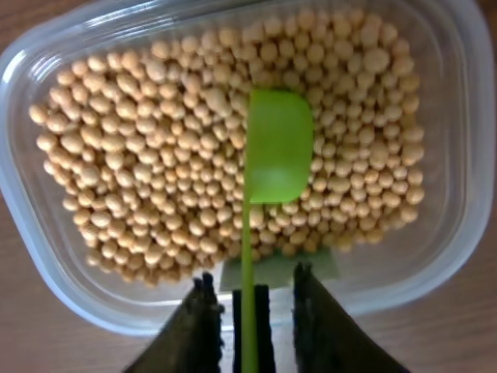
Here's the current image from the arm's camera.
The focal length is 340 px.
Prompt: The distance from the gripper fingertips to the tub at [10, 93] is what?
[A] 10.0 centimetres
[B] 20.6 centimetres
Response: [A]

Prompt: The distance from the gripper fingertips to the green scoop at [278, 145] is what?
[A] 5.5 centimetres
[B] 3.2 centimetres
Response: [A]

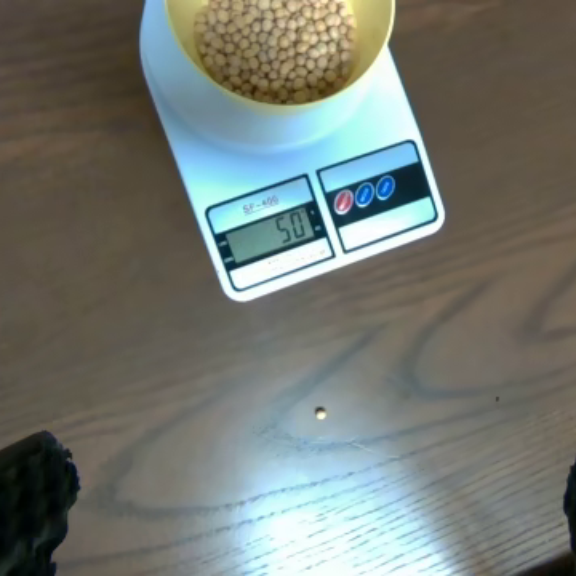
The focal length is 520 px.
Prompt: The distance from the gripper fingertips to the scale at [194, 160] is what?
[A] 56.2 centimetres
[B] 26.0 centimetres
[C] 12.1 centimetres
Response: [B]

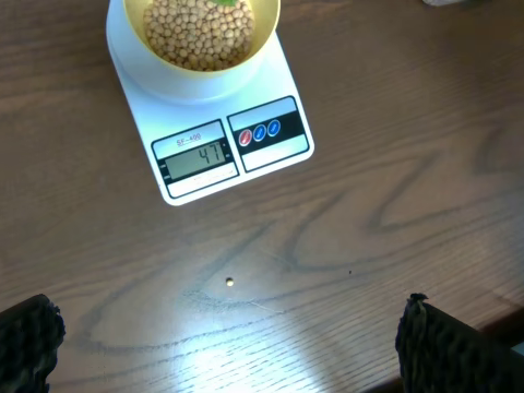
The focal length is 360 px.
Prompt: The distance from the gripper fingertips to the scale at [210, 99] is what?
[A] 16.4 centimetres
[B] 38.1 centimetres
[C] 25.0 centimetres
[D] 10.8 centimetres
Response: [C]

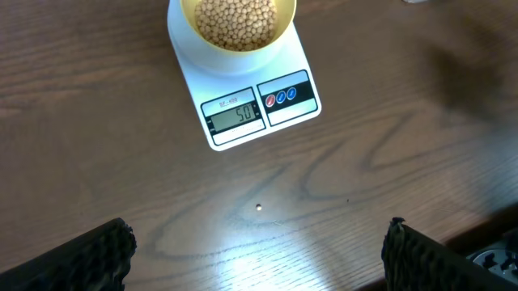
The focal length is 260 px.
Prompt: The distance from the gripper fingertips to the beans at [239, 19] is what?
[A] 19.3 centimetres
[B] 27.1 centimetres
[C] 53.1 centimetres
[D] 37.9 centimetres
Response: [B]

